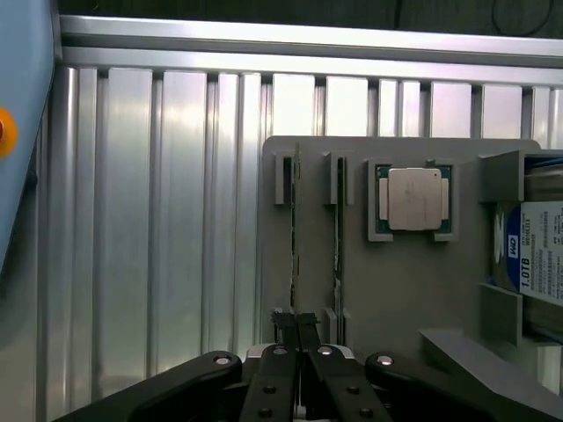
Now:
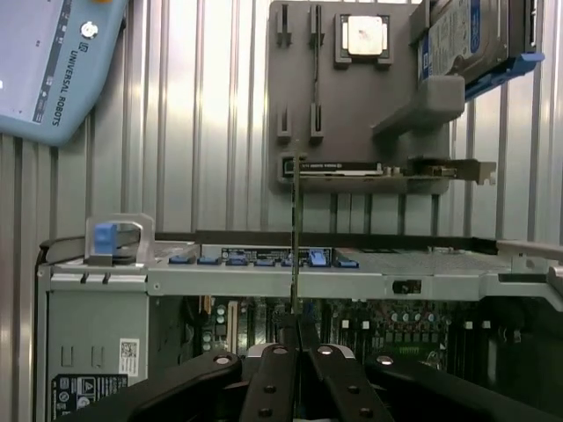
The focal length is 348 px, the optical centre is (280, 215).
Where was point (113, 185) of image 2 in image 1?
[22, 419]
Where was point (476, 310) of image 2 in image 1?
out of view
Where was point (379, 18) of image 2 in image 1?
[437, 171]
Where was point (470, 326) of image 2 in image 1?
out of view
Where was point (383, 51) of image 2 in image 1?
[443, 222]
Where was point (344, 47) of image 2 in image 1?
[382, 217]
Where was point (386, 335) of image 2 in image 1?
out of view
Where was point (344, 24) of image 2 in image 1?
[382, 180]
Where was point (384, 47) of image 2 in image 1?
[445, 215]
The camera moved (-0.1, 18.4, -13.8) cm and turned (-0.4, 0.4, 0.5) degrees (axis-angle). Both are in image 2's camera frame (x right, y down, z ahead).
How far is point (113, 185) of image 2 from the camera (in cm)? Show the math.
In image 1: (22, 419)
Lens distortion: small
Corrected for the turn = (22, 419) rotated by (0.4, -0.4, -0.5) degrees = (21, 419)
Parallax in y = 419 − 185 = 234 px
Pixels from centre = 419 − 215 = 204 px
Depth = (focal length × move down − pixels from centre × move ahead) / parallax = (348 × 18.4 − 204 × (-13.8)) / 234 = (6403.2 − (-2815.2)) / 234 = 9218.4 / 234 = 39.4 cm
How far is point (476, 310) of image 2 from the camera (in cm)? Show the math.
In image 1: out of view, so can't triangulate
Depth by eye ≈ 38.8 cm
